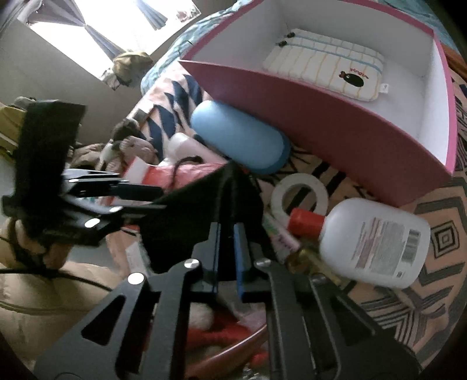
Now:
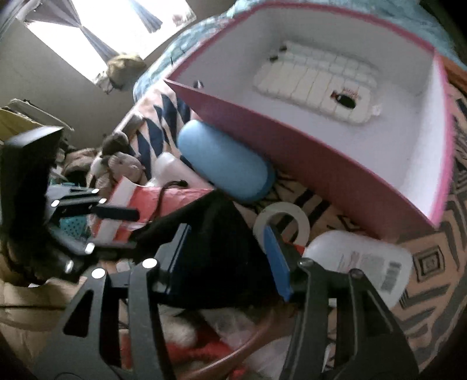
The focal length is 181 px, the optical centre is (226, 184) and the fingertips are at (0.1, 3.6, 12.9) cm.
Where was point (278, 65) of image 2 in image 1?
[287, 49]
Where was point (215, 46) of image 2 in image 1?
[226, 31]
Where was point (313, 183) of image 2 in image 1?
[329, 153]
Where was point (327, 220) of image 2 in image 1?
[344, 191]
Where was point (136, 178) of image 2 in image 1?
[148, 159]
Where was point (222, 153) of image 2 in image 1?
[236, 127]
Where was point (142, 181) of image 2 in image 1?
[155, 162]
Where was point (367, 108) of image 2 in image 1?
[375, 86]
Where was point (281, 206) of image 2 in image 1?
[298, 178]
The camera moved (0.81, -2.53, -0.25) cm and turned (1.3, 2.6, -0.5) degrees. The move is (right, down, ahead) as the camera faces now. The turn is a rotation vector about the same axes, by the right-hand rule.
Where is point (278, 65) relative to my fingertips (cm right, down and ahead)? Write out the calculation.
Same point in image 1: (287, 49)
Lens distortion: too large to triangulate
Estimated depth: about 23.6 cm
Right of the camera: about 8.3 cm
Down from the camera: about -19.2 cm
From the fingertips = (right, down, depth) - fingertips = (8.3, -19.2, 23.6) - (0.1, 3.6, 12.9) = (8.2, -22.8, 10.7) cm
Between the fingers? no
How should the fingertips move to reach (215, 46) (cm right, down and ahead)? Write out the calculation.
Same point in image 1: (226, 31)
Lens distortion: too large to triangulate
Estimated depth: about 19.8 cm
Right of the camera: about -1.5 cm
Down from the camera: about -19.2 cm
From the fingertips = (right, down, depth) - fingertips = (-1.5, -19.2, 19.8) - (0.1, 3.6, 12.9) = (-1.6, -22.8, 6.9) cm
Between the fingers? no
